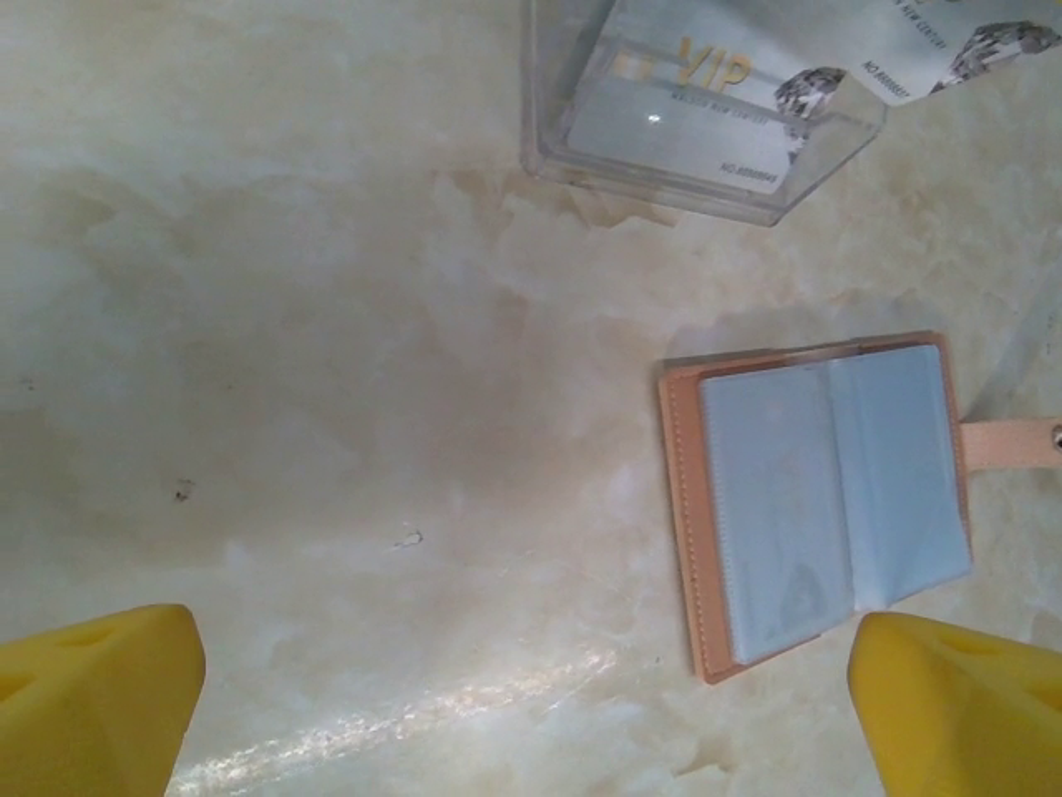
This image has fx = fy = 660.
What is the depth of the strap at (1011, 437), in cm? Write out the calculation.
Real size ≈ 2.1 cm
Endpoints: (1011, 420), (1013, 466)
Size in pixels = sqrt((1013 - 1011)^2 + (466 - 420)^2) = 46 px
Distance = focal length * real size / size in pixels = 660 * 2.1 / 46 = 30.1 cm
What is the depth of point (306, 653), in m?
0.162
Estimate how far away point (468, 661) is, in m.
0.181
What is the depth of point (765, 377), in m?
0.225
